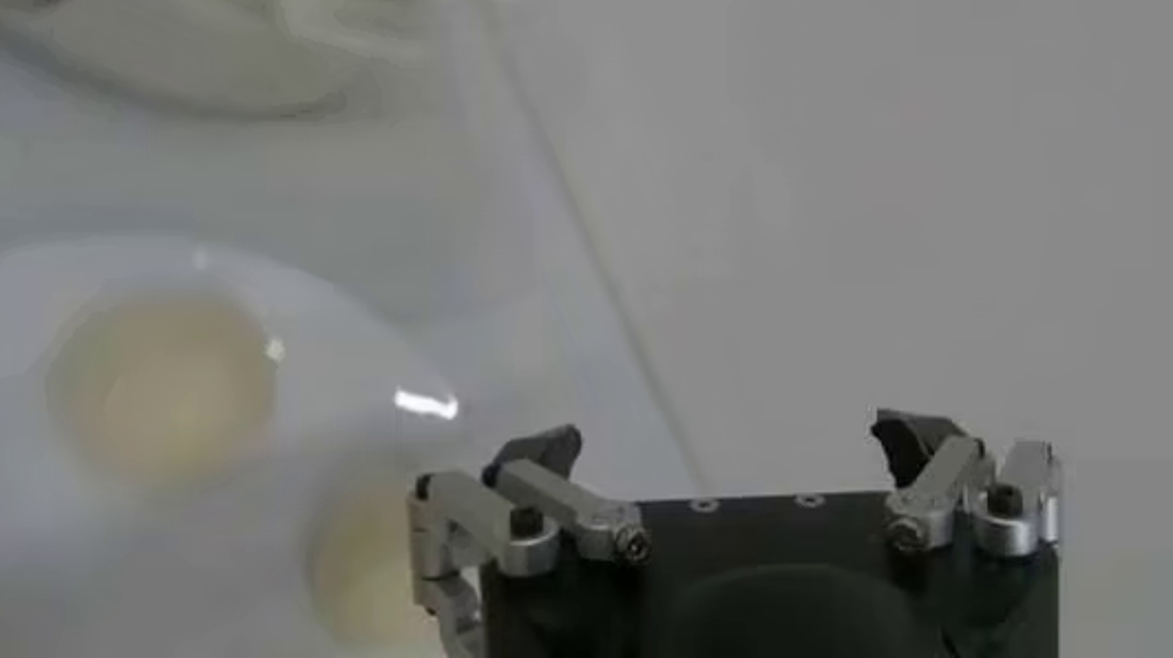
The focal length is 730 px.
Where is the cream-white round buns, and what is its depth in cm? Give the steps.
Position in the image: (162, 387)
Opposite edges: (164, 288), (164, 486)
Size in pixels = 486 − 288 = 198 px
Actual size ≈ 9.2 cm
Distance from the camera = focal length × actual size / size in pixels = 730 × 9.2 / 198 = 33.9 cm
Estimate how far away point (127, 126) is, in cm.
38.0
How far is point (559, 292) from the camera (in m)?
0.623
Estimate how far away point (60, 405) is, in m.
0.295
